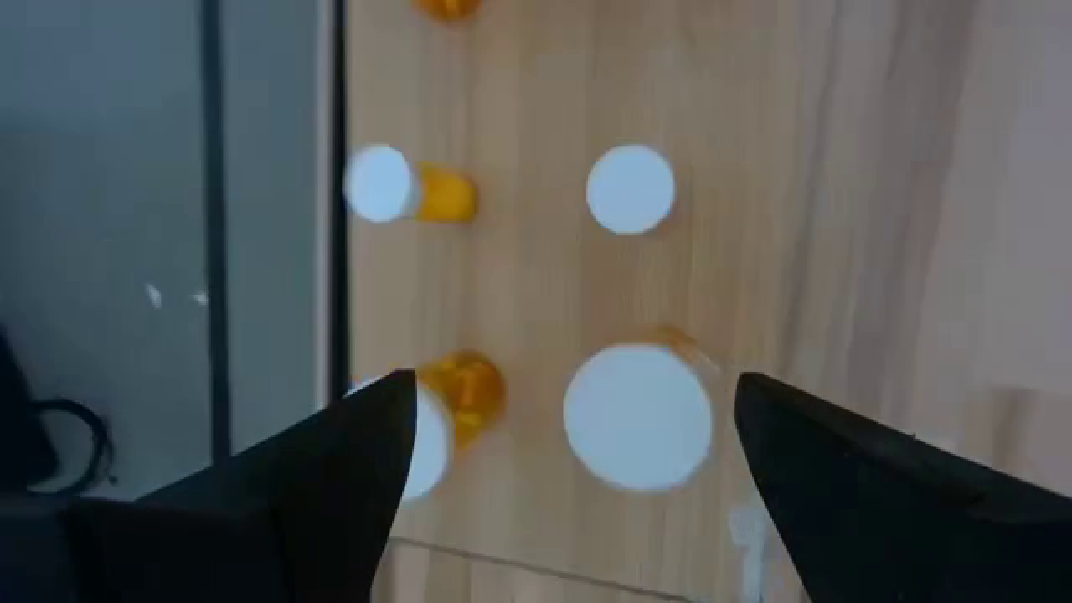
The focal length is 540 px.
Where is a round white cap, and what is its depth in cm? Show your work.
Location: (381, 185)
Edges: (344, 184), (417, 184)
Apparent span = 417 − 344 = 73 px
Physical span ≈ 2.3 cm
Depth = focal length × physical span / apparent span = 540 × 2.3 / 73 = 17.0 cm
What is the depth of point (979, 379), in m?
0.199
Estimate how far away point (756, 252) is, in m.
0.211
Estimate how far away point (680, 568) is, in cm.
23.9
